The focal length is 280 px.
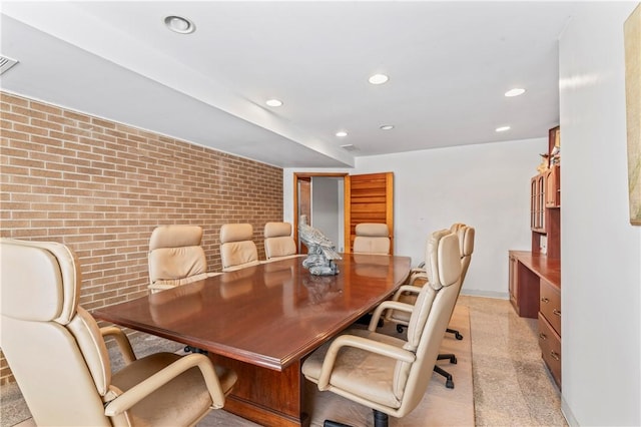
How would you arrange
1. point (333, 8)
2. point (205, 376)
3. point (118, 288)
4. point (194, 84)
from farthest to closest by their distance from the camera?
point (118, 288) > point (194, 84) > point (333, 8) > point (205, 376)

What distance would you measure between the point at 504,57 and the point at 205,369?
2592 millimetres

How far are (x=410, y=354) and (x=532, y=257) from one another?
3.09 metres

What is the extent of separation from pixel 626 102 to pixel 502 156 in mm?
3600

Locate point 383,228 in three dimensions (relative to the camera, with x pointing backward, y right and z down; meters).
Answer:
(-3.97, 0.88, 0.20)

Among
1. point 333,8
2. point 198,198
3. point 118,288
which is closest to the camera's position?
point 333,8

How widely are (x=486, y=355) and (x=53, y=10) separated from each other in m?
3.72

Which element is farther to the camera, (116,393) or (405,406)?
(405,406)

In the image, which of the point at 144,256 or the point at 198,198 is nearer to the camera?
the point at 144,256

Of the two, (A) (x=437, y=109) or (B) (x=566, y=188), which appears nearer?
(B) (x=566, y=188)

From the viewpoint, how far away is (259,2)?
146 cm

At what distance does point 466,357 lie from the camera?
2.41 meters

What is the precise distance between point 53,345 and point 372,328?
1449mm

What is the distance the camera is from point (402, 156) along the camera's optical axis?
4953 millimetres

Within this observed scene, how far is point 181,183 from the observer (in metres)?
3.34

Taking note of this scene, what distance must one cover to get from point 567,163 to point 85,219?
141 inches

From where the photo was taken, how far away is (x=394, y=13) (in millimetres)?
1555

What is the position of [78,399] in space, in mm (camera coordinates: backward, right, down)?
(-913, -778, 598)

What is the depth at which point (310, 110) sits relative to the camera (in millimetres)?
2994

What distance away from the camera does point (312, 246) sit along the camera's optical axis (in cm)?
258

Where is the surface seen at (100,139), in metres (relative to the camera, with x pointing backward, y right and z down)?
(-2.59, -2.01, -0.67)

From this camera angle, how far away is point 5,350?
982 mm

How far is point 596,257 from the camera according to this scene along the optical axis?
1305mm
